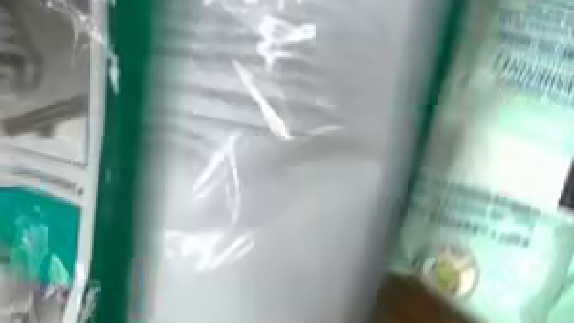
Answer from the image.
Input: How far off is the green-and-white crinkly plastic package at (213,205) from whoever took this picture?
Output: 12.3 cm.
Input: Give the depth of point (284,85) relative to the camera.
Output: 12.4 cm.
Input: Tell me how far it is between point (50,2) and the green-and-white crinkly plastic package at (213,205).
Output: 5.7 cm.
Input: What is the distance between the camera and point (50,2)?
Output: 13.0 cm.
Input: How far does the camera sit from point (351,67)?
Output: 12.6 cm.
